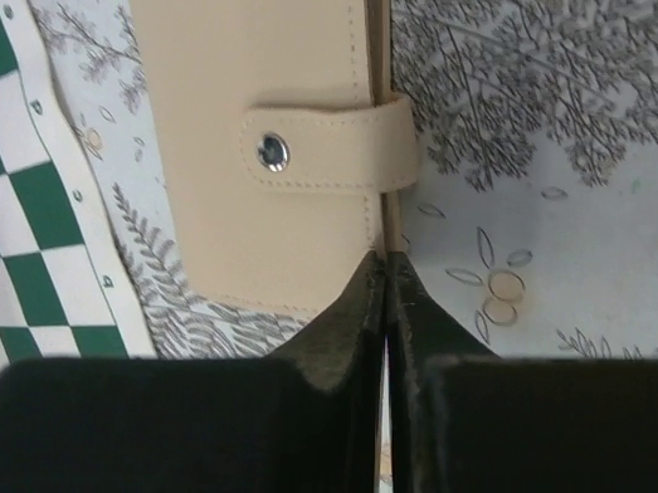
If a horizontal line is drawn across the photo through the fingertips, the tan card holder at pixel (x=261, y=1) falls above it.
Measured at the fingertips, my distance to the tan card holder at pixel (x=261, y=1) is 7.4 cm.
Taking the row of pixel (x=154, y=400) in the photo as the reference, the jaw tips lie above it.
